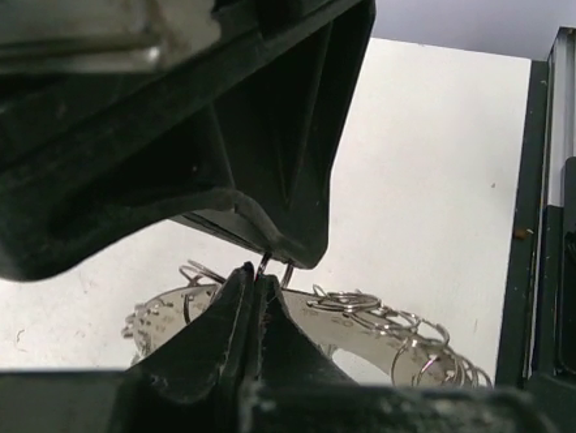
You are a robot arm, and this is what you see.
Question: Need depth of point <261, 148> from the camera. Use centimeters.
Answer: 10.6

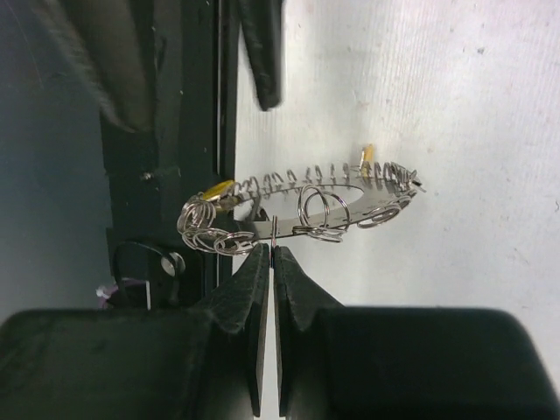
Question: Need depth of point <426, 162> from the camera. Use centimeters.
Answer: 33.2

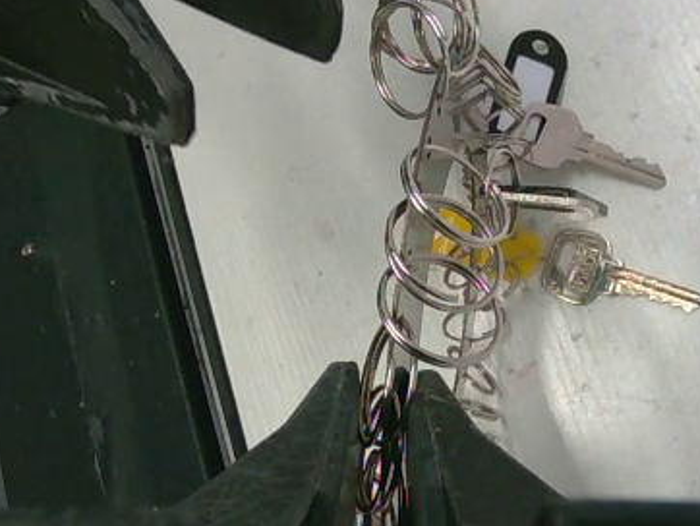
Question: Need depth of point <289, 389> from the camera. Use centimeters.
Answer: 31.7

